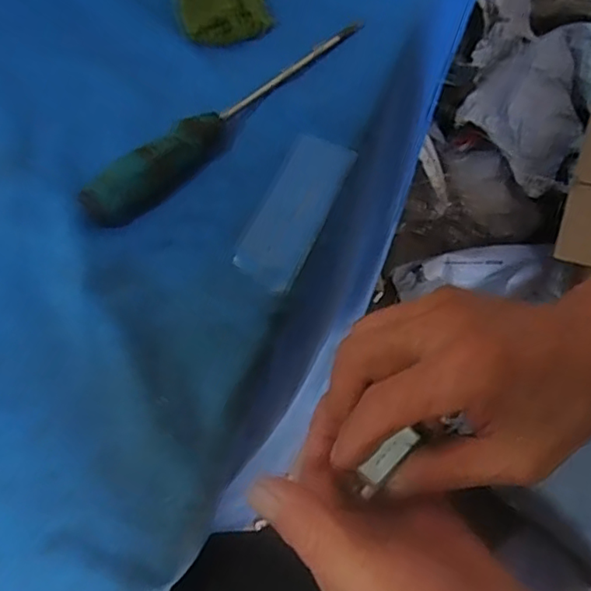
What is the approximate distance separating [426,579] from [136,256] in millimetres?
244

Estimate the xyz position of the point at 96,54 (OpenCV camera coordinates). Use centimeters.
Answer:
(-15.1, -18.3, 43.4)

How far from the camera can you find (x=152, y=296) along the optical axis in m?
0.35

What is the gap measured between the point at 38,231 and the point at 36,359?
0.09 m

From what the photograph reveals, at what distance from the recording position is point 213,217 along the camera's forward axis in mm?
373

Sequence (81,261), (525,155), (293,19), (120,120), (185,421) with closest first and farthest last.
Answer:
1. (185,421)
2. (81,261)
3. (120,120)
4. (293,19)
5. (525,155)

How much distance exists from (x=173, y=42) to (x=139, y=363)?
0.816ft

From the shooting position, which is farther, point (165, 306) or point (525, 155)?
point (525, 155)

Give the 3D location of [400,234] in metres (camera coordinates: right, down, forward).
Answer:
(0.195, -0.113, 1.059)

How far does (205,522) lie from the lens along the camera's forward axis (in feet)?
1.03

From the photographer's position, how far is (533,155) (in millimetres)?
958

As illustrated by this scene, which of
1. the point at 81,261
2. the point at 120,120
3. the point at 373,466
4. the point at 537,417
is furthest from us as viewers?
the point at 120,120

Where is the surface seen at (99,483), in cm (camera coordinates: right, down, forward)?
(-10.8, 10.3, 31.4)

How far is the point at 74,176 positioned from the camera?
38.5 cm

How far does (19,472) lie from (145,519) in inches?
3.06

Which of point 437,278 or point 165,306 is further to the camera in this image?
point 437,278

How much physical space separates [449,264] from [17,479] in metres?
0.83

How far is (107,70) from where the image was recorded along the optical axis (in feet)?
1.40

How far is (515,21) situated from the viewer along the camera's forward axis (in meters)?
0.88

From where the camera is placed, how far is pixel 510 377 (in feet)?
0.78

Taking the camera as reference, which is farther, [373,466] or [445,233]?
[445,233]

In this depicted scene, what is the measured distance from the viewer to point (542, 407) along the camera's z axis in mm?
241

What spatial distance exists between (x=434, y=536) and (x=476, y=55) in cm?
83.3
